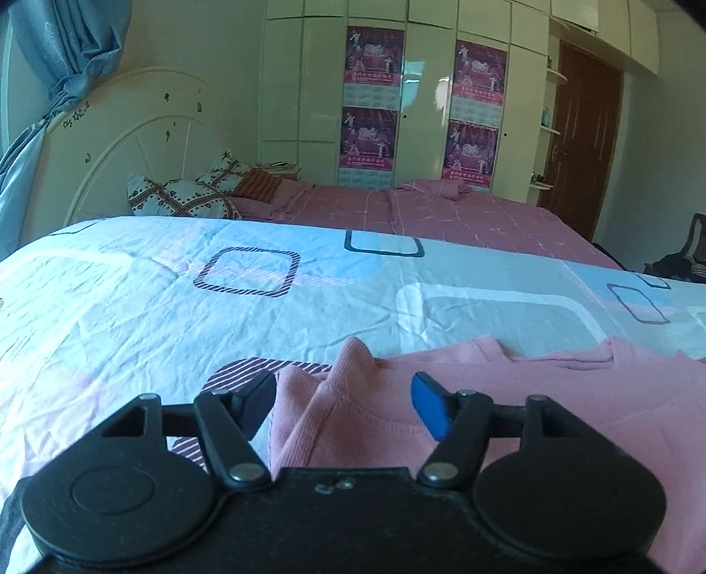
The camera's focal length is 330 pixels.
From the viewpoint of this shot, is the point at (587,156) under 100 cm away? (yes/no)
no
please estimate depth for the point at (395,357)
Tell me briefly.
It's 25 cm away.
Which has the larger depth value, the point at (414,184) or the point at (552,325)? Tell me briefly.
The point at (414,184) is the farther one.
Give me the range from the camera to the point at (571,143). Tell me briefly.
232 cm from the camera.
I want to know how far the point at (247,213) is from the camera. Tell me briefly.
128 cm from the camera.
